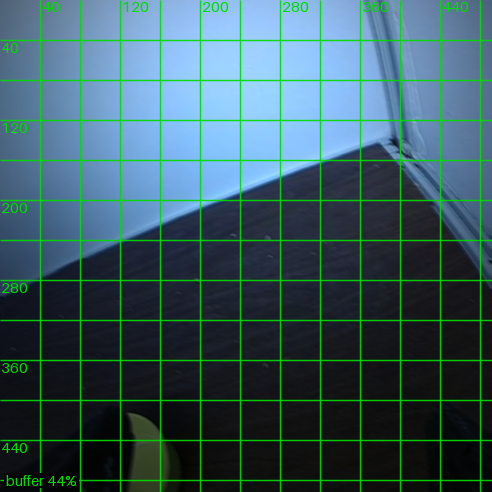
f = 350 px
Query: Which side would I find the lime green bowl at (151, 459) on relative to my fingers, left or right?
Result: left
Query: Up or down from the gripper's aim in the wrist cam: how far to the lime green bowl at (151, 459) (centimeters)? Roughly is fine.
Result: 23 down
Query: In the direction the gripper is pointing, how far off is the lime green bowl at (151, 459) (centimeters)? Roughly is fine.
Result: 12
